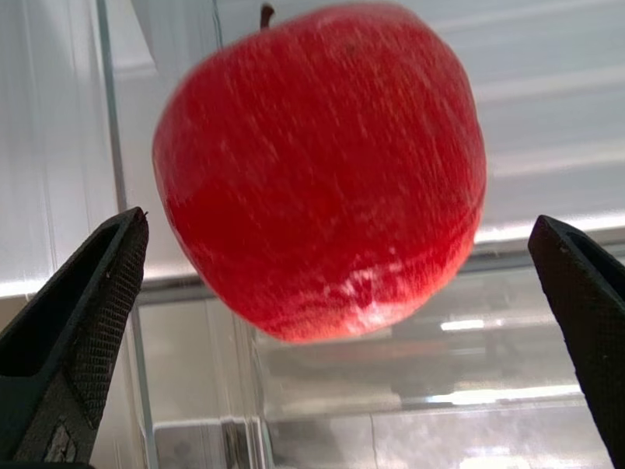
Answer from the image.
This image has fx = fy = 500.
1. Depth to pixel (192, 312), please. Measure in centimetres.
23.8
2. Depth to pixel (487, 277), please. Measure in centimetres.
22.4
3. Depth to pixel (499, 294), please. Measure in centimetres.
22.3
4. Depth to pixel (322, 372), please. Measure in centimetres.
23.0
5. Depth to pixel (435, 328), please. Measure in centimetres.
22.5
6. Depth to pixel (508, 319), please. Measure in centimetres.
22.2
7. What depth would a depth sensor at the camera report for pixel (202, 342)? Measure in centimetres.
23.7
